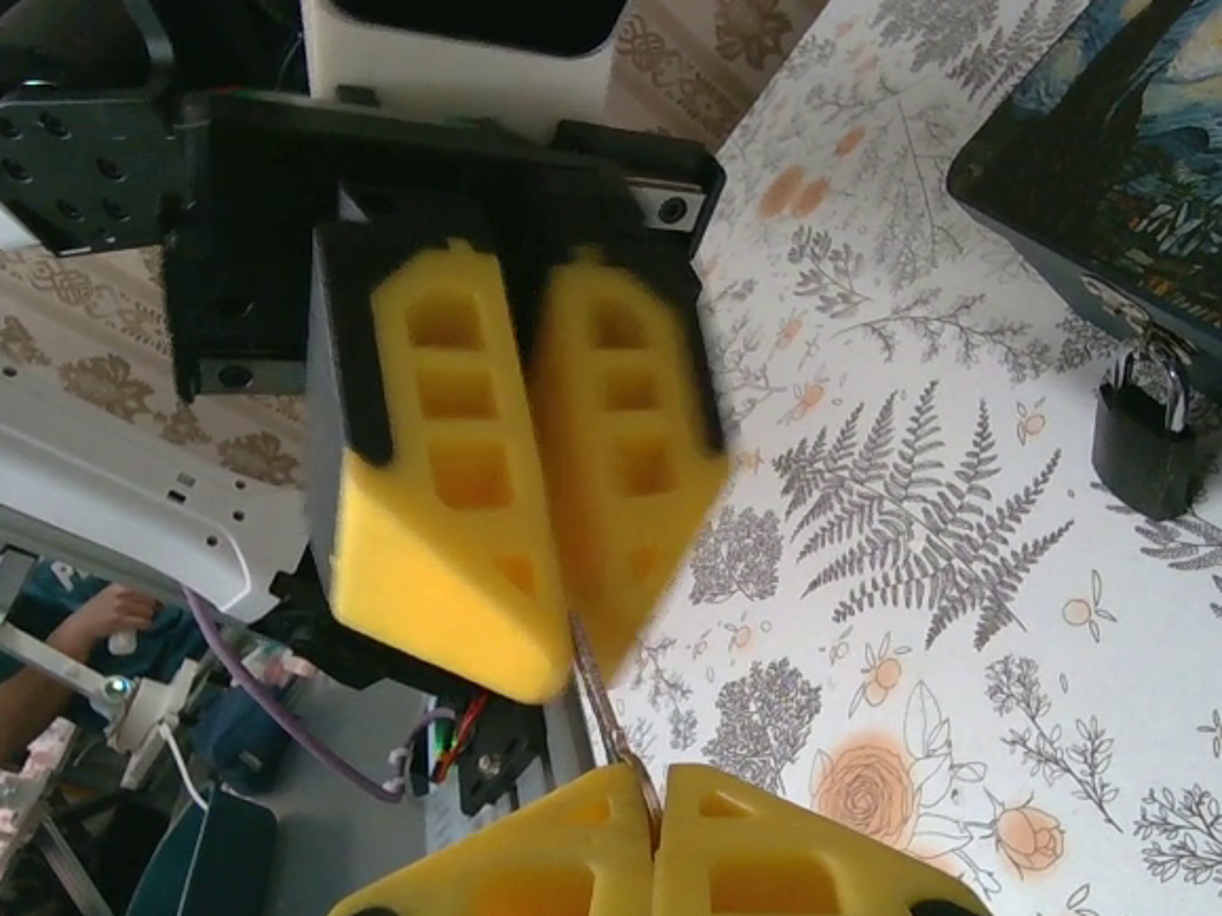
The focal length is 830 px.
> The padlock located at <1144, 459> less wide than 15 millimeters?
no
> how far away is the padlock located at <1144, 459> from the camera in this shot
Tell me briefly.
The camera is separated from the padlock located at <1144, 459> by 0.221 meters.
